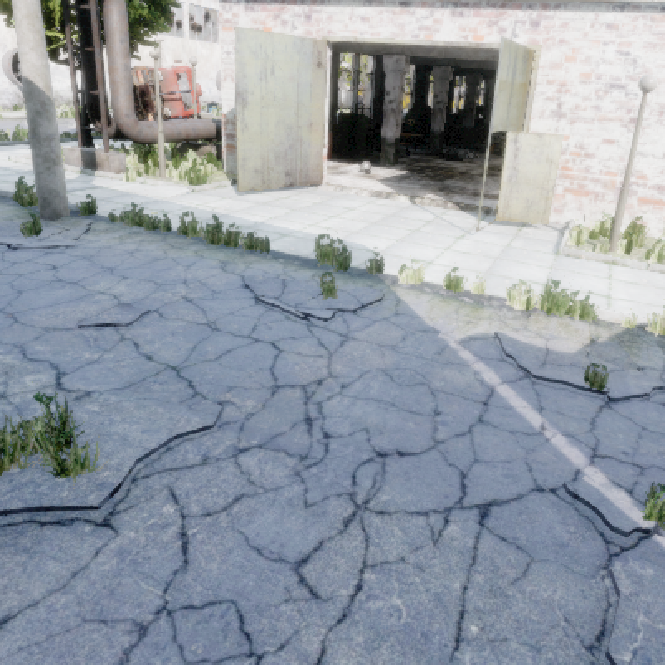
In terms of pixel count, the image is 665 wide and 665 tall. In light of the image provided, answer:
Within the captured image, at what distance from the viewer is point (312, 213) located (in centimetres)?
1230

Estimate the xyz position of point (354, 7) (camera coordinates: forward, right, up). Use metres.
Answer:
(12.88, 0.55, 8.41)

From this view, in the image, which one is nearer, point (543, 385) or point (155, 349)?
point (543, 385)

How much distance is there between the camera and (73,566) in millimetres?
3604

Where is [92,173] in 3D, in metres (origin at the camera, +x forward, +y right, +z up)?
(15.07, -6.58, 4.46)

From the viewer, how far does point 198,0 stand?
40.9 m

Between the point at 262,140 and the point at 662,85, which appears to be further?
the point at 262,140

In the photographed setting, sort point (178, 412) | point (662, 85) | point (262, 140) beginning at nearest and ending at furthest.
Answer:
point (178, 412) < point (662, 85) < point (262, 140)

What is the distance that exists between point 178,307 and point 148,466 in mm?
3115

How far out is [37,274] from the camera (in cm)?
806

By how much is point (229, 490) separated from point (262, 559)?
70 cm

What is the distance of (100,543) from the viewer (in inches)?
148

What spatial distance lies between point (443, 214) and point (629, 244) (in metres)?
4.39

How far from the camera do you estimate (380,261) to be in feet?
27.9

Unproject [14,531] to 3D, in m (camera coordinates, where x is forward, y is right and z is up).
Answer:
(3.85, -2.03, -1.25)

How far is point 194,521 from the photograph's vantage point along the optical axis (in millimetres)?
3914

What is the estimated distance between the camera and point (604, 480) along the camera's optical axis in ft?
14.0

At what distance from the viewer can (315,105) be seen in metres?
14.1

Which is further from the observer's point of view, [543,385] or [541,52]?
[541,52]

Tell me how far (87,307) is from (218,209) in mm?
5685

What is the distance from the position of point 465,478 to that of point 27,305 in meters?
5.77

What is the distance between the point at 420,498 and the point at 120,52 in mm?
15161

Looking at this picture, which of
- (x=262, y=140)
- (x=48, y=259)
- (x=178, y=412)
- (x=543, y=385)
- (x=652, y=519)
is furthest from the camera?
(x=262, y=140)
